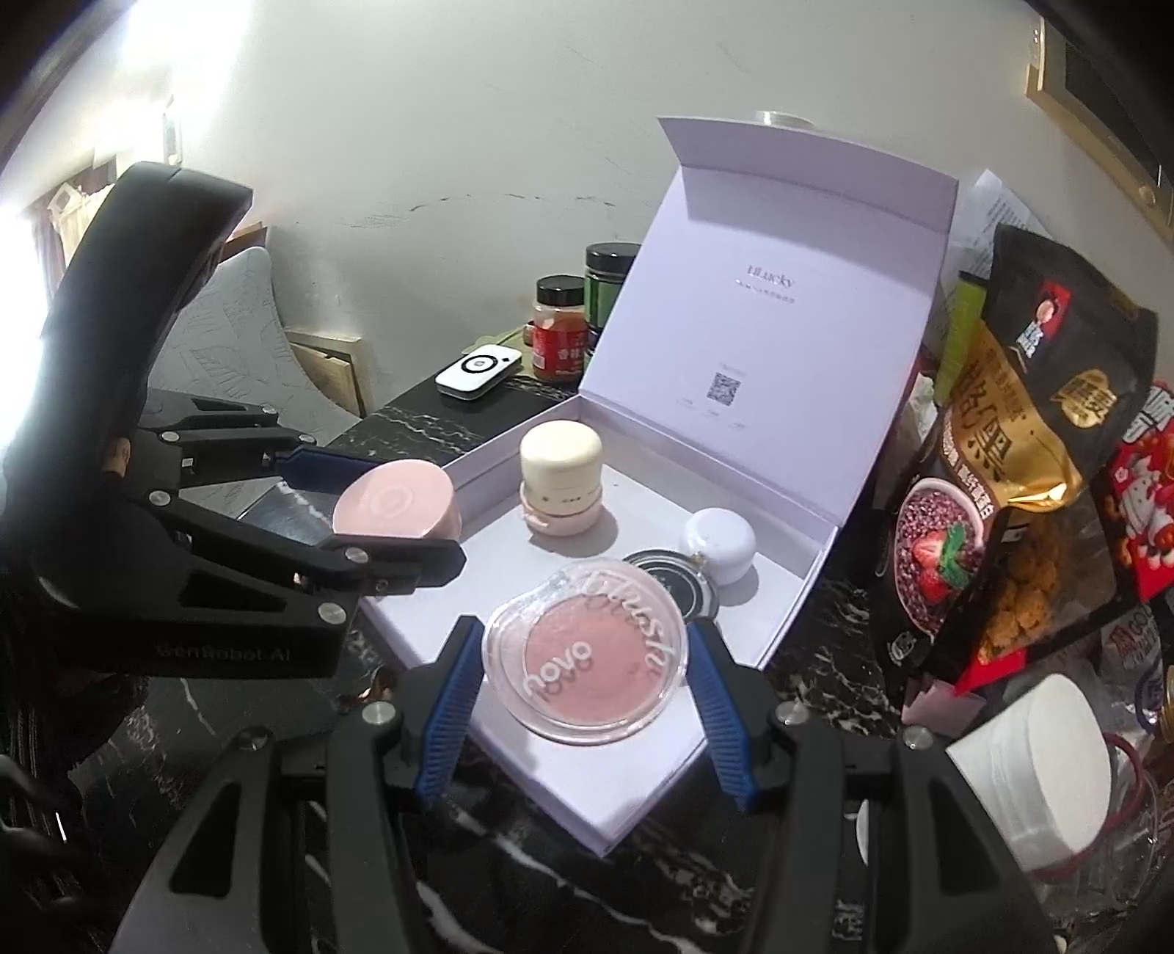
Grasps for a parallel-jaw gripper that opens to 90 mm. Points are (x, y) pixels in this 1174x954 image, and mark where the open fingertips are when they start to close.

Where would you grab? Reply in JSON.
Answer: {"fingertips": [[559, 861], [588, 779]]}

